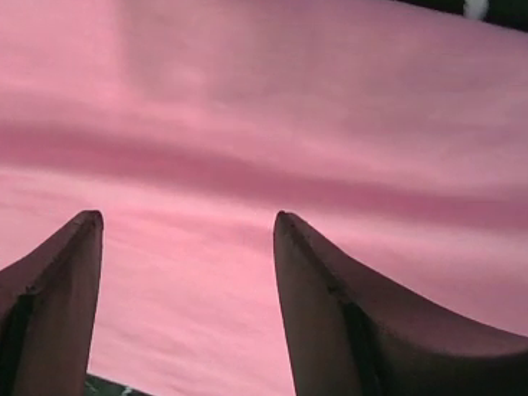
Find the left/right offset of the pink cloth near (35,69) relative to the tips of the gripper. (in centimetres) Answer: left by 5.1 cm
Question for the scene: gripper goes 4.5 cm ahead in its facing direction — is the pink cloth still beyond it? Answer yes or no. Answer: yes
